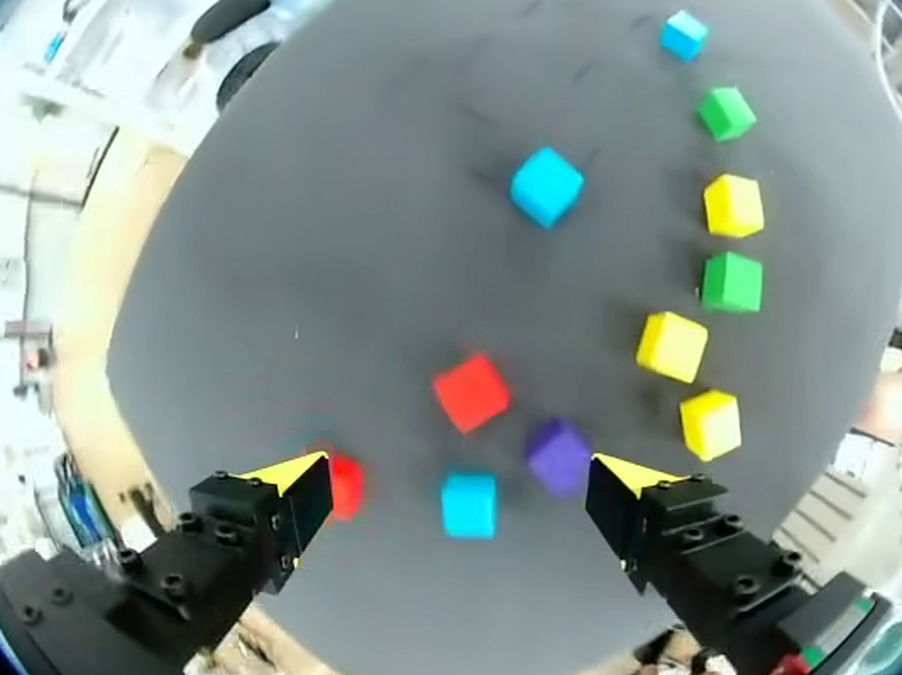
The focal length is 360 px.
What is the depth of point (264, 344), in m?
0.253
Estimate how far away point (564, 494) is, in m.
0.211
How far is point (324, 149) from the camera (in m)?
0.243
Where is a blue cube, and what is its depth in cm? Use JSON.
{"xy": [469, 503], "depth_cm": 17.8}
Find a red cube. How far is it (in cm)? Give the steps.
Pixel: (473, 395)
Endpoints: (444, 409), (501, 376)
Span in the image = √((501 - 444)² + (409 - 376)²) = 66 px
Physical span ≈ 3.7 cm
Distance from the camera = focal length × physical span / span in the image = 360 × 3.7 / 66 = 20.2 cm
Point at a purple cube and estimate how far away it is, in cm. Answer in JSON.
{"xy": [557, 455], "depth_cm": 18.3}
